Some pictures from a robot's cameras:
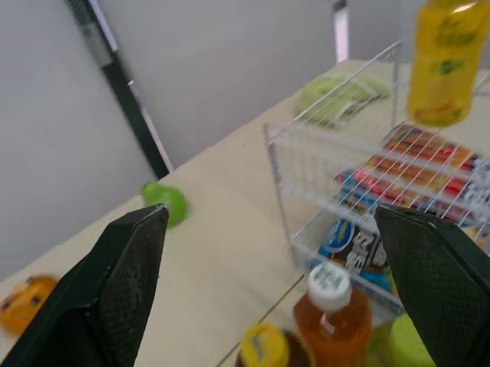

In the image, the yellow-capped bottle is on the right.
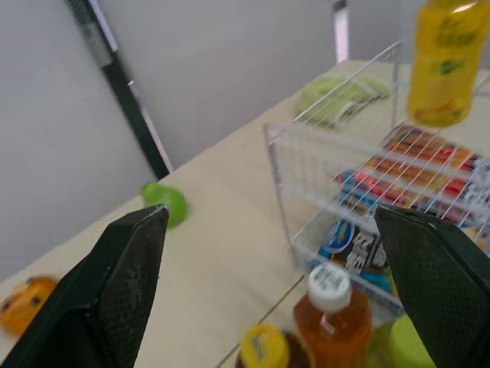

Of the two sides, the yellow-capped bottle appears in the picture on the right.
